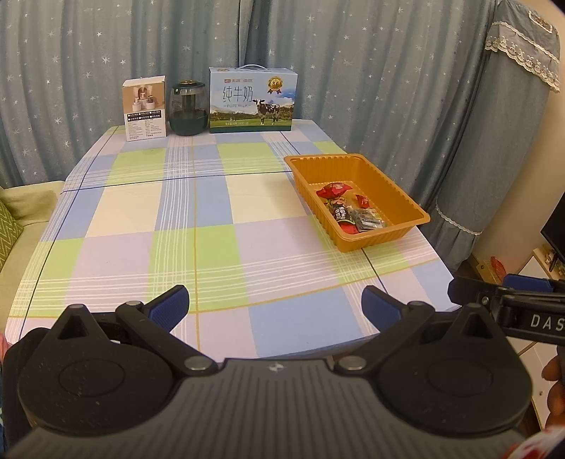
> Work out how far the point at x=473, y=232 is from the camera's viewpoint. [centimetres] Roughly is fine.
121 cm
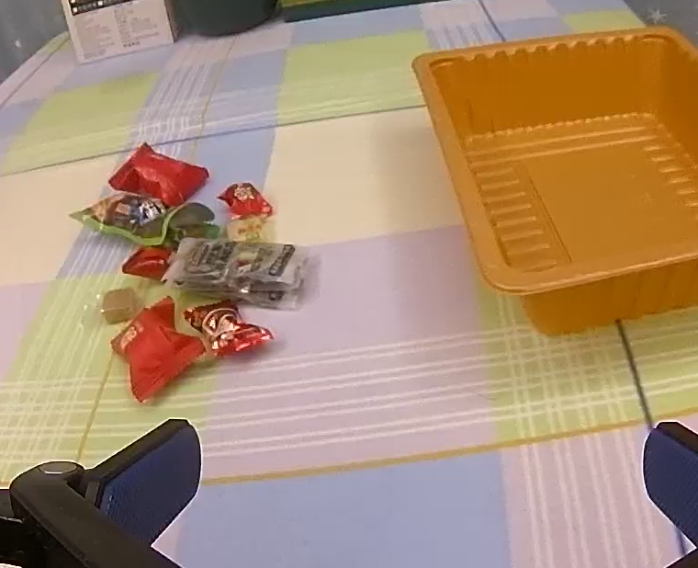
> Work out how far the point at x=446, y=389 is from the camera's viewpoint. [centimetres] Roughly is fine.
34 cm
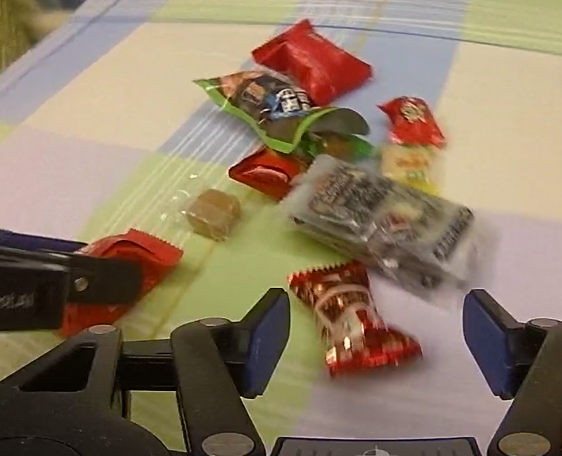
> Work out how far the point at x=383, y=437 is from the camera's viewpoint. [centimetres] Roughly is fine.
16 cm
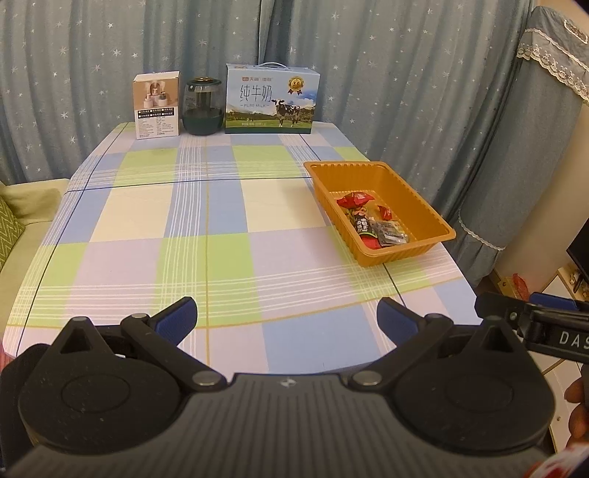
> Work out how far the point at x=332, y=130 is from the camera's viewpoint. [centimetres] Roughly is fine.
90 cm
